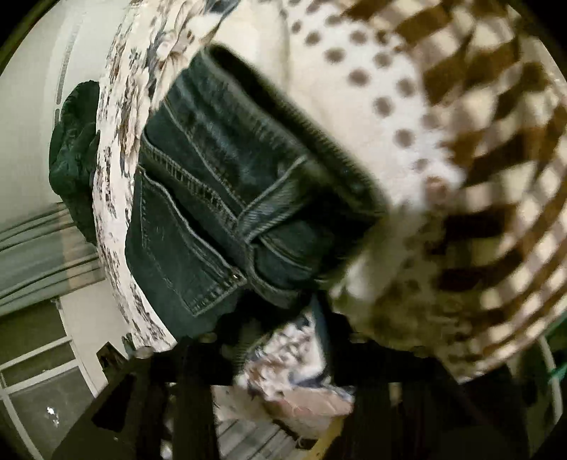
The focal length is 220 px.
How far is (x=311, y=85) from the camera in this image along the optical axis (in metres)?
0.12

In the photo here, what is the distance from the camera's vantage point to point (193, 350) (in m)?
0.07

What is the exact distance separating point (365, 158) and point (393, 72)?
0.202ft

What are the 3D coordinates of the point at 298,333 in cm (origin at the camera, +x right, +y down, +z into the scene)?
(1.7, 9.3, 20.2)

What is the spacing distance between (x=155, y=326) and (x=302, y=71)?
2.307 ft

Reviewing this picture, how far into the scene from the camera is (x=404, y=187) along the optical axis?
0.11m

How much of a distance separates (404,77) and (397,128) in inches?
1.39

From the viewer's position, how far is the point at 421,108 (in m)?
0.09

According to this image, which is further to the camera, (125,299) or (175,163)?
(125,299)

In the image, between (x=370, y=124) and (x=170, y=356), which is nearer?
(x=170, y=356)

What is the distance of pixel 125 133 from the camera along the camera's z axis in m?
0.35

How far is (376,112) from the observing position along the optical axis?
0.10 metres

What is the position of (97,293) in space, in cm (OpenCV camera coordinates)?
(-166.1, 48.3, 140.2)

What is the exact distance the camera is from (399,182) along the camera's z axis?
0.366 ft

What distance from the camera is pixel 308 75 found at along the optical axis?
118mm

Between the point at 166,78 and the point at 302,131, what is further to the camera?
the point at 166,78

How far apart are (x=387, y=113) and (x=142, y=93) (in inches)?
14.95
